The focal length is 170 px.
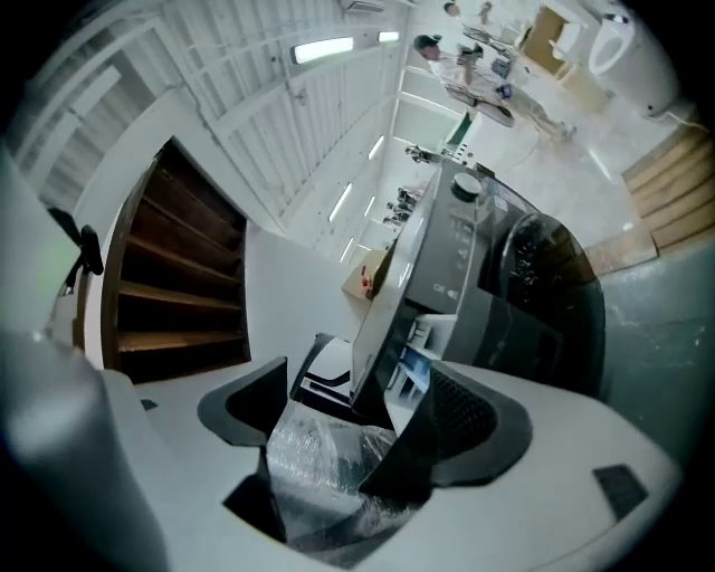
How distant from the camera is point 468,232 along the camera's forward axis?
27.6cm

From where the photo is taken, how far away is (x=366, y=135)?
3771 millimetres

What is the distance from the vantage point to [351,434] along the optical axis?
0.488m

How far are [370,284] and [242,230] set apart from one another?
1.604m

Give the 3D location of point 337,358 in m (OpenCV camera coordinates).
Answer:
(-0.139, 0.492, 1.040)

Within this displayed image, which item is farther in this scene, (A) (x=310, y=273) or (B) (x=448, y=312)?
(A) (x=310, y=273)

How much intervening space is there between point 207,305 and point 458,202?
1574 mm

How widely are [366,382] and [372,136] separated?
5.969 metres

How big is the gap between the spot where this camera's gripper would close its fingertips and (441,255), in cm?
23.8

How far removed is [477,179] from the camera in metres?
0.318

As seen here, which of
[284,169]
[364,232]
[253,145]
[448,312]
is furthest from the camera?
[364,232]

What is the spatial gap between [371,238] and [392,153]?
3.622m

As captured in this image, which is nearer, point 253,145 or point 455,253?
point 455,253

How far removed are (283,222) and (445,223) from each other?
8.582 ft

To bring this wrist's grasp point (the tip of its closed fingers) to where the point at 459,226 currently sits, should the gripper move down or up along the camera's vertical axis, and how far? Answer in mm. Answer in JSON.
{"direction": "up", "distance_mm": 158}

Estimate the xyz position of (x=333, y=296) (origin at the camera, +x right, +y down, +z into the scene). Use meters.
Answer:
(-0.258, 0.143, 1.670)

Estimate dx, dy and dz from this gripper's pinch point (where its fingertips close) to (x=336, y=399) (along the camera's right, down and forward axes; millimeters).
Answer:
(-133, 672, 815)

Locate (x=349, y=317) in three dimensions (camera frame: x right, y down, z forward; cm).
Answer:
(-10.0, 34.7, 163.0)

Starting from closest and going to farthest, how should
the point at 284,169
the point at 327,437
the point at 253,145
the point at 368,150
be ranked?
the point at 327,437, the point at 253,145, the point at 284,169, the point at 368,150

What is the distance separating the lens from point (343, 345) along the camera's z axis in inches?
44.77

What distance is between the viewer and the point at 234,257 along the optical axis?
1479mm

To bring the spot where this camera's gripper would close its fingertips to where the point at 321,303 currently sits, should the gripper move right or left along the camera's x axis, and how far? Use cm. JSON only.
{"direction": "left", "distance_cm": 37.0}

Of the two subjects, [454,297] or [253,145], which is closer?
[454,297]

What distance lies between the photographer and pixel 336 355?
41.41 inches

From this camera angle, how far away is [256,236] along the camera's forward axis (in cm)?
173.6

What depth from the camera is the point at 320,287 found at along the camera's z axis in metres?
1.680

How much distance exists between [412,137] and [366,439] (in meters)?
7.138
